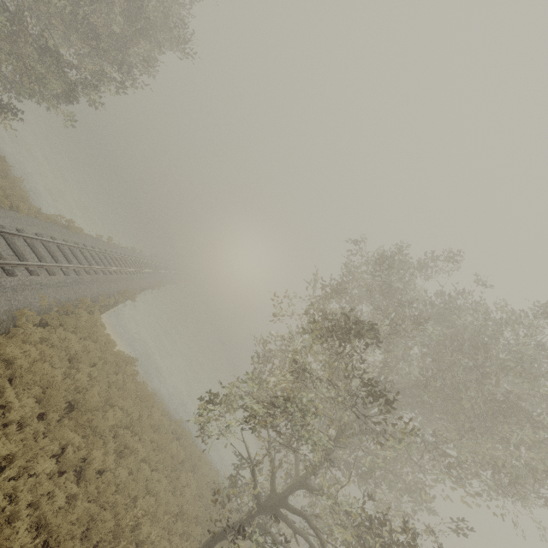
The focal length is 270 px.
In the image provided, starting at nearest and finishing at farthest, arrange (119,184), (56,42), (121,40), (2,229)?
(2,229), (56,42), (121,40), (119,184)

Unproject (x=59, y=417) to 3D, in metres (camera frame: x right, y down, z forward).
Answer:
(-6.88, 4.60, 8.79)

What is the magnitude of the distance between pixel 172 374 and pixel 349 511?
18398mm

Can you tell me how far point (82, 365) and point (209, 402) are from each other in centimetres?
582

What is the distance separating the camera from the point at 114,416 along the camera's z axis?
37.9 ft

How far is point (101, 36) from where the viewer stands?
43.6 feet

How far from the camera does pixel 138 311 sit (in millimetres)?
25938

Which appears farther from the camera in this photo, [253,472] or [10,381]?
[253,472]

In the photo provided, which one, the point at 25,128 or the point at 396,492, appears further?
the point at 25,128

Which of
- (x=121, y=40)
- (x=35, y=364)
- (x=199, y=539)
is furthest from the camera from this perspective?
(x=121, y=40)

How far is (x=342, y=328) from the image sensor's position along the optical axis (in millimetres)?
7699

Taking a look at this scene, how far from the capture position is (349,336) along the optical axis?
7656 millimetres

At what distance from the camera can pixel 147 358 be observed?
20.4 meters

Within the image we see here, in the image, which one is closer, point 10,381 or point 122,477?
point 10,381

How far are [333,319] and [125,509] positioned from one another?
987 centimetres

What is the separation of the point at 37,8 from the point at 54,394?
52.9 feet

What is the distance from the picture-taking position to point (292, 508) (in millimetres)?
10578

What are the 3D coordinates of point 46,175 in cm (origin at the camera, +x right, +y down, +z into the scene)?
(-2002, -863, 2412)

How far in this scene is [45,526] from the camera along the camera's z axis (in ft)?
22.3

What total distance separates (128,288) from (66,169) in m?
21.1

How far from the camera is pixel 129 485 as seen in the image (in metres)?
9.61
